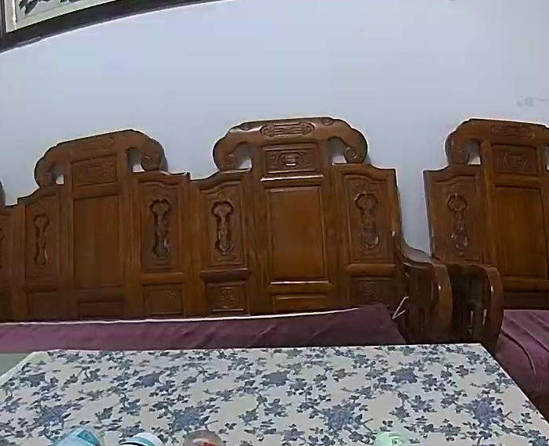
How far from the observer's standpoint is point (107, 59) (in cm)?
171.1

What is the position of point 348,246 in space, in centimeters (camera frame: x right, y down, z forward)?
(24.7, 7.3, 160.5)

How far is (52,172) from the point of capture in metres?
1.73

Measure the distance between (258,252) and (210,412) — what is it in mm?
956

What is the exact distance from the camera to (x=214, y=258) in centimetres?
163.7

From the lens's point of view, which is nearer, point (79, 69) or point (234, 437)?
point (234, 437)

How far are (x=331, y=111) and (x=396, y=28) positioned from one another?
41.5cm

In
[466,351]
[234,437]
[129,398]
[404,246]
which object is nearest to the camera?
[234,437]

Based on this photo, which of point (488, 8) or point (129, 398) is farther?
point (488, 8)

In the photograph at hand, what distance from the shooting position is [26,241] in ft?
5.61

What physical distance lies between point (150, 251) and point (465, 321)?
1.07 metres

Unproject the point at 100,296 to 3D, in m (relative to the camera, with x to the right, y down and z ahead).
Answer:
(-0.627, 0.254, 1.647)

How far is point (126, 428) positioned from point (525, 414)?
2.038 feet

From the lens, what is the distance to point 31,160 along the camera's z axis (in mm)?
1759

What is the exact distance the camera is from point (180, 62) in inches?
66.70

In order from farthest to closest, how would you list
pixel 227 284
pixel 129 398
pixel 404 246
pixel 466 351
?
pixel 227 284
pixel 404 246
pixel 466 351
pixel 129 398

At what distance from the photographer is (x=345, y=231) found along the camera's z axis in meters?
1.61

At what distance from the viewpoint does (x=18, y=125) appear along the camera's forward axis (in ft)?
5.75

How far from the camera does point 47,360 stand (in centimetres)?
92.4

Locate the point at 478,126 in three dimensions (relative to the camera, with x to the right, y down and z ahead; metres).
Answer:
(0.729, -0.374, 1.600)

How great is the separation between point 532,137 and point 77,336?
5.707 feet

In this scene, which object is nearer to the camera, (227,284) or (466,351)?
(466,351)

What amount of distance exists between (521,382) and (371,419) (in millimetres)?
545
